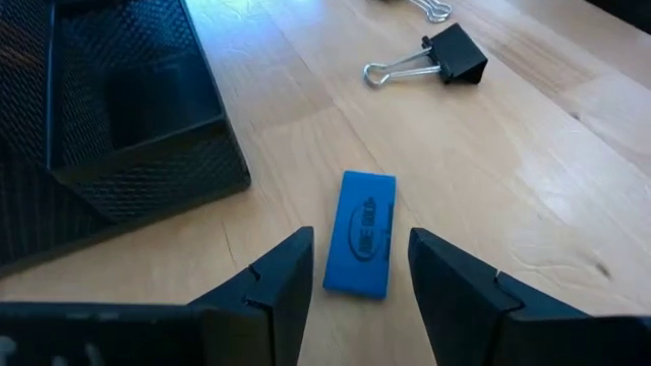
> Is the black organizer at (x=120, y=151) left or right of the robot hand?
left
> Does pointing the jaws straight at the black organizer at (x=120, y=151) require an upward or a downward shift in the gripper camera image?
up
